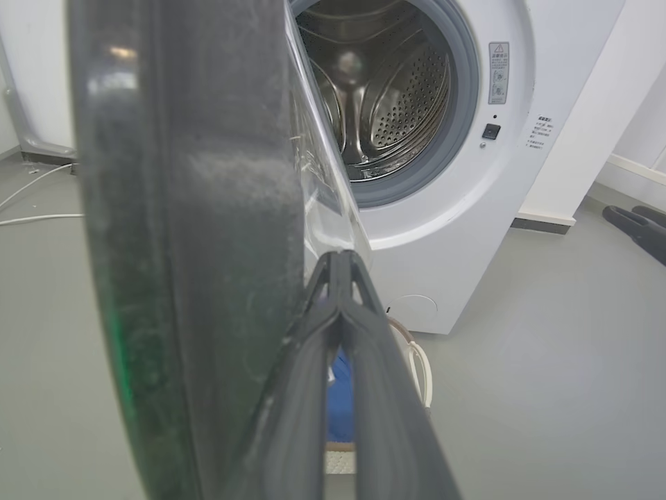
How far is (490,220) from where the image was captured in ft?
1.896

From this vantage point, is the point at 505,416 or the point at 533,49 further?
the point at 505,416

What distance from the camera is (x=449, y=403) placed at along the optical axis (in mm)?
676

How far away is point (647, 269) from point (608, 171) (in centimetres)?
64.6

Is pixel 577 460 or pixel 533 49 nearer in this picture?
pixel 533 49

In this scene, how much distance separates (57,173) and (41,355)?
0.767m

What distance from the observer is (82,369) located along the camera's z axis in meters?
0.625

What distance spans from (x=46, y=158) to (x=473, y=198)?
4.395 feet

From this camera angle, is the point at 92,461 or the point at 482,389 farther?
the point at 482,389

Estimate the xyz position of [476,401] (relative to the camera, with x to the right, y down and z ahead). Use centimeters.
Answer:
(29.3, 31.0, 68.7)

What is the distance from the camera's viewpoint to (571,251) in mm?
1215

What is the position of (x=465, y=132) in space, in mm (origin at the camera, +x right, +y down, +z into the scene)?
(201, -179, 505)

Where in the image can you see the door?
[181,208]

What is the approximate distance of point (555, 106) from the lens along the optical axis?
0.460 metres

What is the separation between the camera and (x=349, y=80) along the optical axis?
809 millimetres

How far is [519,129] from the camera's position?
0.487 meters

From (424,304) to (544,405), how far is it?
1.093 feet

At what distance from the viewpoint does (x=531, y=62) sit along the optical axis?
433 mm
